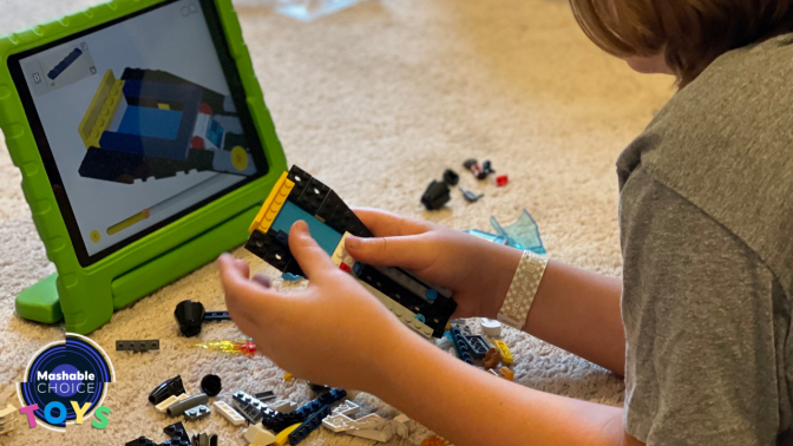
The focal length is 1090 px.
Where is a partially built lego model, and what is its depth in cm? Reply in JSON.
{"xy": [331, 240], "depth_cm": 70.8}
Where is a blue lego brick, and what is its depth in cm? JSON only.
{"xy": [313, 225], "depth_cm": 70.7}
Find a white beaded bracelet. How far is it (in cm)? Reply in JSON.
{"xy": [523, 289], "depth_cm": 73.9}
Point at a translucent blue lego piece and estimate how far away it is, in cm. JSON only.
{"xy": [515, 234], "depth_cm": 90.9}
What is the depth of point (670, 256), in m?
0.559
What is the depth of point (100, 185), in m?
0.796
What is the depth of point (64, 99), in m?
0.774
